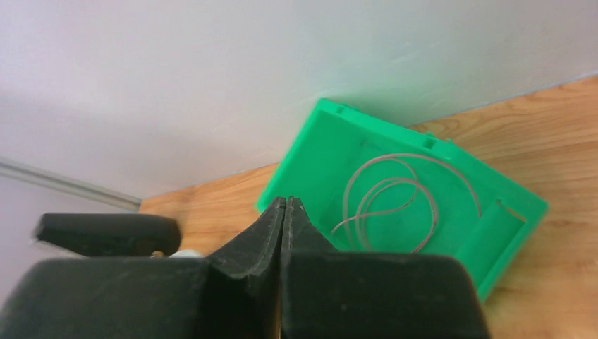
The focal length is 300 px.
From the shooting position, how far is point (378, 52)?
0.721 ft

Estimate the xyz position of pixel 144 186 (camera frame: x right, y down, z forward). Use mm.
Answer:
(-330, 41, 654)

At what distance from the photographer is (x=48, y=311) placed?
1.18 inches

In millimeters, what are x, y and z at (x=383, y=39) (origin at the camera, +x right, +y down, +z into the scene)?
(61, -89, 209)

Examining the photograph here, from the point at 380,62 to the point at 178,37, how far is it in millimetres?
158

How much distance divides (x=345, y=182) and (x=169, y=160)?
305 mm

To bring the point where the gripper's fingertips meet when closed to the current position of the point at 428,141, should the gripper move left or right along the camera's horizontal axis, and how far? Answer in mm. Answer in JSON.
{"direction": "right", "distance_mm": 89}

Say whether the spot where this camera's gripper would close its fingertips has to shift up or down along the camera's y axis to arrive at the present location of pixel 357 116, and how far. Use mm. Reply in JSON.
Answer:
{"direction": "up", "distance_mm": 58}

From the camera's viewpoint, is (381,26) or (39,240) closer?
(381,26)

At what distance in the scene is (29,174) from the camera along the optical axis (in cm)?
63.8

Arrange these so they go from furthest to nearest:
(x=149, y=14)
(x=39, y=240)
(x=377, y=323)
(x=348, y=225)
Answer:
1. (x=39, y=240)
2. (x=348, y=225)
3. (x=149, y=14)
4. (x=377, y=323)

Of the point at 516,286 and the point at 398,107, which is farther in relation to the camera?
the point at 398,107

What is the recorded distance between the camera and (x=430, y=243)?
239mm

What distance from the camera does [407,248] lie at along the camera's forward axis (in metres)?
0.251

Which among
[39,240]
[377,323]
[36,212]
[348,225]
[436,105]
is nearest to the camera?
[377,323]

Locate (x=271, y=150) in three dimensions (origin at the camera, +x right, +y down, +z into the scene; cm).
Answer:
(-3.1, -2.2, 39.4)

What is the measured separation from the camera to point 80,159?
55.1 cm

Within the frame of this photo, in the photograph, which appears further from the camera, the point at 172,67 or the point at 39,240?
the point at 39,240

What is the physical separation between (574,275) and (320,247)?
0.622 ft

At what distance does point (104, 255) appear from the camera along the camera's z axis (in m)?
0.481

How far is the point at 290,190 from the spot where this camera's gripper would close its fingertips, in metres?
0.139

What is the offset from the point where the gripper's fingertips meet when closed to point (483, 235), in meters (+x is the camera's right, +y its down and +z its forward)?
(0.118, 0.022, 0.030)

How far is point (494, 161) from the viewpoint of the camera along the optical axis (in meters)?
0.231

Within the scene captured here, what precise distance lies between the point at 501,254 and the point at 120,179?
66.7 centimetres

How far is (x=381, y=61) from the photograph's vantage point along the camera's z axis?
0.227m

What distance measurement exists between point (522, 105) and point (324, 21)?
167mm

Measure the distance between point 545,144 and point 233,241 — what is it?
0.234 meters
